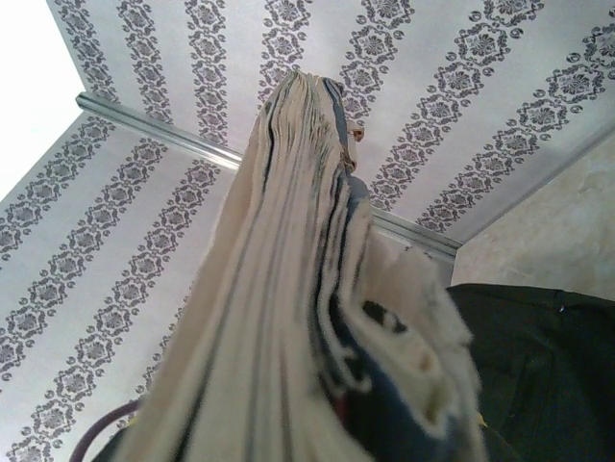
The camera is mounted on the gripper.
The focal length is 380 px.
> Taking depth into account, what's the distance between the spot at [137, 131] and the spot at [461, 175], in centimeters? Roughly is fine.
72 centimeters
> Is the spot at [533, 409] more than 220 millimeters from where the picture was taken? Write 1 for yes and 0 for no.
1
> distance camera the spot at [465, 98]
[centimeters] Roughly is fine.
56 centimeters
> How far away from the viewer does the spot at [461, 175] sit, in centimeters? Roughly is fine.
70 centimeters
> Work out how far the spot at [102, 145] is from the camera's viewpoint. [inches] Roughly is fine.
34 inches
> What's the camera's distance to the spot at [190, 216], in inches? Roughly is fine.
32 inches
